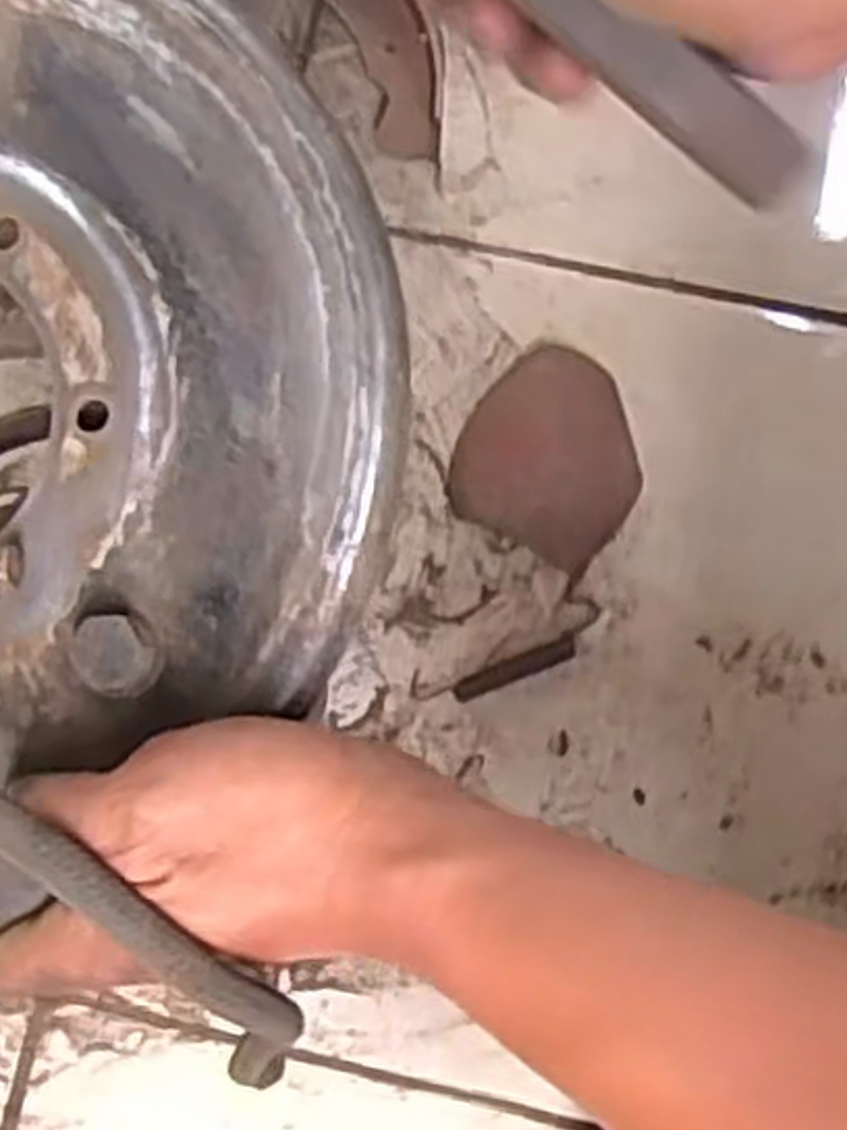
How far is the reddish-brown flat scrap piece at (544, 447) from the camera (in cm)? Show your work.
Opposite edges: (597, 360), (498, 538)
Actual size ≈ 9.8 cm
Size in pixels = √((597 - 498)² + (538 - 360)²) = 204 px
Focal length ≈ 1360 px
Depth = focal length · actual size / size in pixels = 1360 · 9.8 / 204 = 65.3 cm
